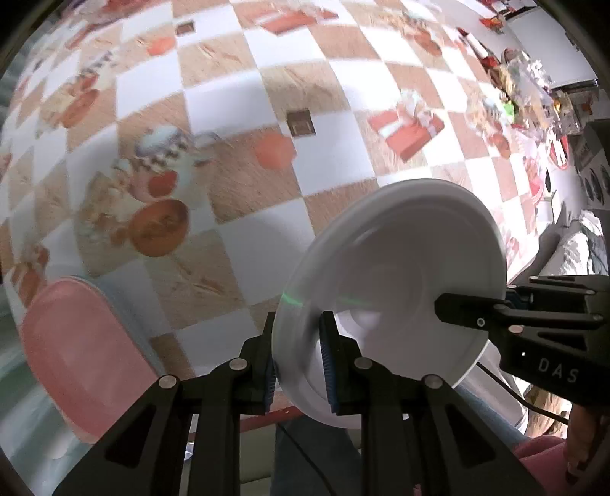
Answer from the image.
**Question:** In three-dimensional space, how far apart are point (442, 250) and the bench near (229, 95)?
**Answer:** About 183 mm.

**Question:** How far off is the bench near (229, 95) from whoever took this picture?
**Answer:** About 141 mm.

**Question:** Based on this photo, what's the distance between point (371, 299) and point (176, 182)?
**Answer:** About 151 mm.

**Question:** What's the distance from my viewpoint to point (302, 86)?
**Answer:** About 149 mm.

